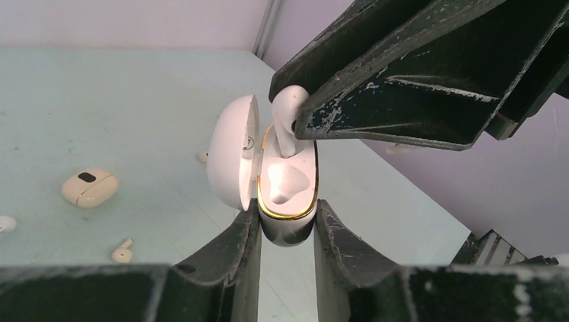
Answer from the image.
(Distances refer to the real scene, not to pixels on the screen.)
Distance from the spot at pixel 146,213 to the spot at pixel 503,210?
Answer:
About 0.640 m.
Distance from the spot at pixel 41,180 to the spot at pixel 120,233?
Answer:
About 0.114 m.
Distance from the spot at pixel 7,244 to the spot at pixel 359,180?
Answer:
About 0.507 m.
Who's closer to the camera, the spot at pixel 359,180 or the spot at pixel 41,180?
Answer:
The spot at pixel 41,180 sits closer.
